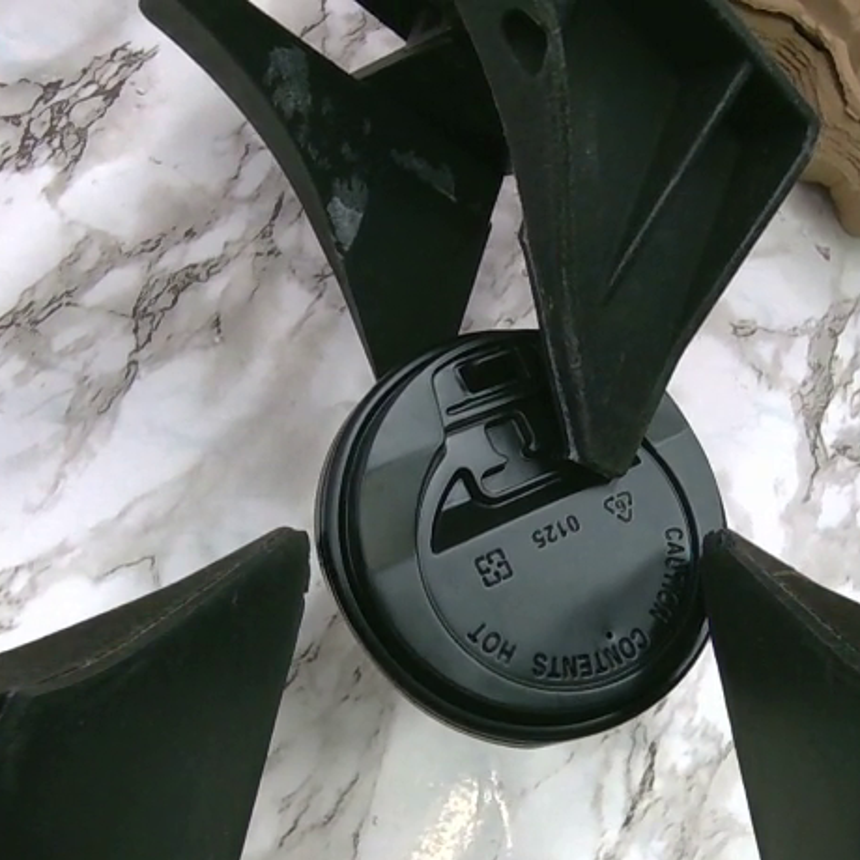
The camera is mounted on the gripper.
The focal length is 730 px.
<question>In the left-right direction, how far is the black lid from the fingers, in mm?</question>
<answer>3 mm to the right.</answer>
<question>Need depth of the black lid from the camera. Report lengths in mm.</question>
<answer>Roughly 146 mm.</answer>
